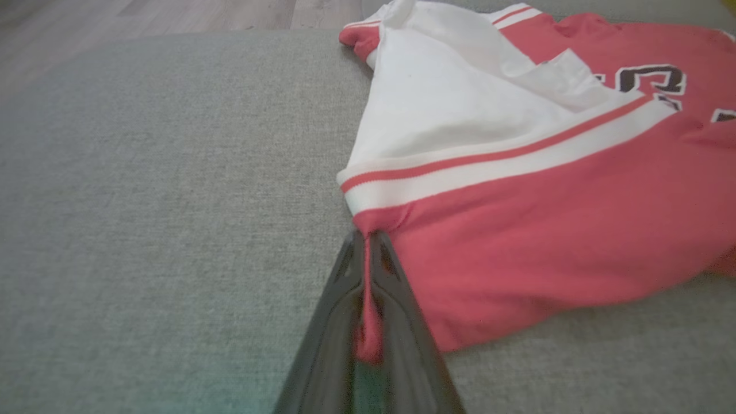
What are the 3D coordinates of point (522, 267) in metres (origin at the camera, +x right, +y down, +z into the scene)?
(0.050, 0.016, 0.090)

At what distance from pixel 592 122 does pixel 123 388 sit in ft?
0.631

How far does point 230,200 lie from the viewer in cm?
11.2

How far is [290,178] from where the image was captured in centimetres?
11.8

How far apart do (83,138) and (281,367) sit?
6.36 inches

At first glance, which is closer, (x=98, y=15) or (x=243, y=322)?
(x=243, y=322)

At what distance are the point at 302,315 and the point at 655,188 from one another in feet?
0.445

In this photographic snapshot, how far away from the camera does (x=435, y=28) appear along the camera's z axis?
14.3 cm

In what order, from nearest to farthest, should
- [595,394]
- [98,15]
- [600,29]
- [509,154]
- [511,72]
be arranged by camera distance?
[595,394] < [509,154] < [511,72] < [600,29] < [98,15]

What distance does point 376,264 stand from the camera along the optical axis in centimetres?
8.3

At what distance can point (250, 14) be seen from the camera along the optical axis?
106.7 centimetres

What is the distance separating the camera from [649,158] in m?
0.107

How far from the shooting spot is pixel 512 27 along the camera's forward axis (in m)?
0.198

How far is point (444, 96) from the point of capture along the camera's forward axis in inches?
4.75

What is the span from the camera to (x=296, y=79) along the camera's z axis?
16.6 centimetres

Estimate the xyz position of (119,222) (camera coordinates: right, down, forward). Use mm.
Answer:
(-98, 2, 108)

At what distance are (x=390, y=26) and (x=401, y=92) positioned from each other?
53mm

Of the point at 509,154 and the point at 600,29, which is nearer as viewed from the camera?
the point at 509,154

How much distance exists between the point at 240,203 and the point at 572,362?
0.126m

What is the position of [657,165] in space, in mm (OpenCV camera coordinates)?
(115, -21, 106)

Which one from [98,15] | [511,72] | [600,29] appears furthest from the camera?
[98,15]

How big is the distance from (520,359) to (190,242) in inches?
4.61

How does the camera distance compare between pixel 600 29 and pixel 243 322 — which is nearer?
pixel 243 322
